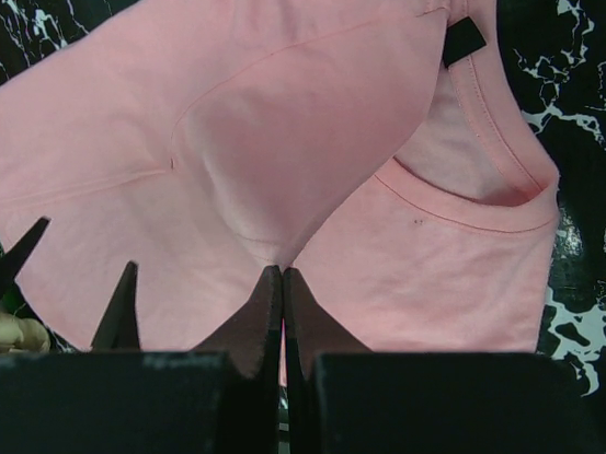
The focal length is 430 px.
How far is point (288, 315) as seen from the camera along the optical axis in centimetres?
10.0

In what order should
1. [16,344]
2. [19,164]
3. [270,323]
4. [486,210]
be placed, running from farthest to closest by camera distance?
[16,344], [19,164], [486,210], [270,323]

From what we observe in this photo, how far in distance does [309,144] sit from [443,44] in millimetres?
84

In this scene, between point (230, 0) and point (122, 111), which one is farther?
point (122, 111)

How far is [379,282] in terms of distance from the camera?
0.285 m

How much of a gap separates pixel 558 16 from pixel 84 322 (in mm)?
542

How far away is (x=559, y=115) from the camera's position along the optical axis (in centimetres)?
20.0

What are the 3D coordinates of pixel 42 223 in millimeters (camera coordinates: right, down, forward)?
(-175, -2, 280)

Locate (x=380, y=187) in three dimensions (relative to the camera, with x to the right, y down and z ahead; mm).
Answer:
(46, -24, 257)

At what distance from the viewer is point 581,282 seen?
8.95 inches

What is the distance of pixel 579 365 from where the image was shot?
247 millimetres

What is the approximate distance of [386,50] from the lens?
21.9 cm

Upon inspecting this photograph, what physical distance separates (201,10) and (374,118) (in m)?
0.130

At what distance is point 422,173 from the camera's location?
0.242m

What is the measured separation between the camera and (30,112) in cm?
38.5

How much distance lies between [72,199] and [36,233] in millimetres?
162

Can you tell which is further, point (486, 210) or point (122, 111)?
point (122, 111)
